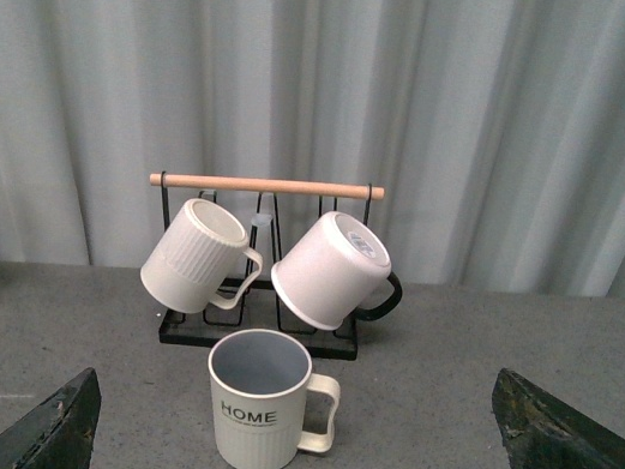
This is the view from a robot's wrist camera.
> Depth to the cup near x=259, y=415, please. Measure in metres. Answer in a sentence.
In camera coordinates, the cup near x=259, y=415 has a depth of 0.363 metres.
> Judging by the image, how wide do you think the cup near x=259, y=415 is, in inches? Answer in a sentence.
Measured across, the cup near x=259, y=415 comes to 3.9 inches.
